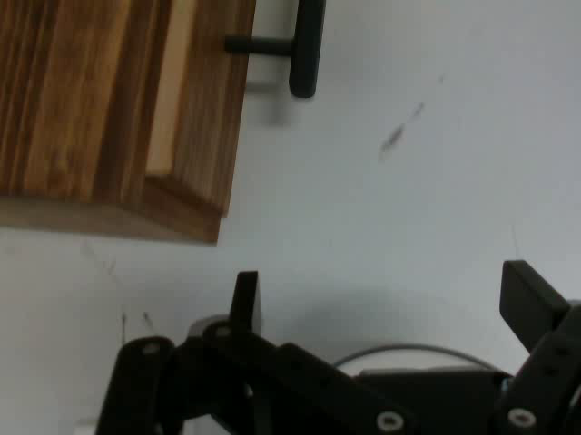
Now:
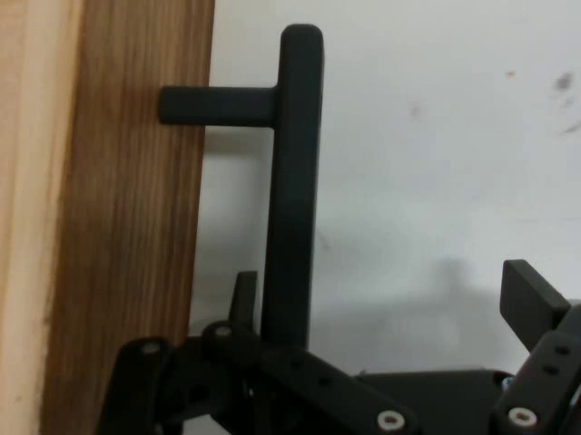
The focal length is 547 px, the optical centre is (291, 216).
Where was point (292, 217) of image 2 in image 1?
out of view
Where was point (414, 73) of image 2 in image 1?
out of view
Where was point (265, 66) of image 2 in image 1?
out of view
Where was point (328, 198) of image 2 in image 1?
out of view
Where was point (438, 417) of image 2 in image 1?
on the gripper
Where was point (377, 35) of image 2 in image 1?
out of view
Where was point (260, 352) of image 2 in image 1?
on the gripper
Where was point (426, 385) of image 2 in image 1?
on the gripper
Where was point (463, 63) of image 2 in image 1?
out of view
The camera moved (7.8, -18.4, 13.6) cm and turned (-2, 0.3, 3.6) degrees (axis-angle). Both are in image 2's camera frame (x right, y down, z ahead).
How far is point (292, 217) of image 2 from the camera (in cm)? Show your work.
In image 1: out of view, so can't triangulate
Estimated depth ≈ 17.1 cm
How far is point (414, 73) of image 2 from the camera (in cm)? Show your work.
In image 1: out of view, so can't triangulate
Estimated depth ≈ 23.7 cm
